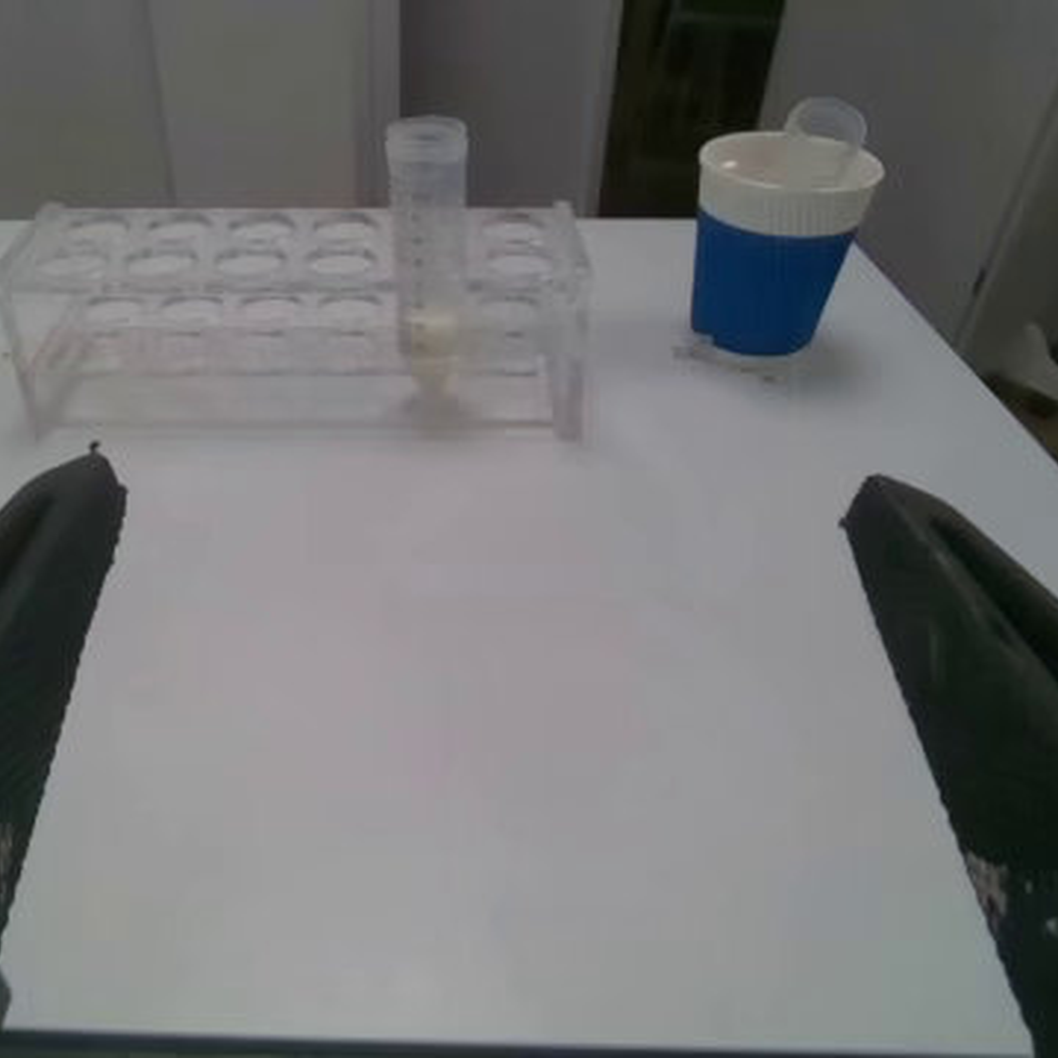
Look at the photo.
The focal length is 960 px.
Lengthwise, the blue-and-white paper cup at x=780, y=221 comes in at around 10.0 centimeters.
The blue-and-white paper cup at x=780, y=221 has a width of 6.3 centimeters.
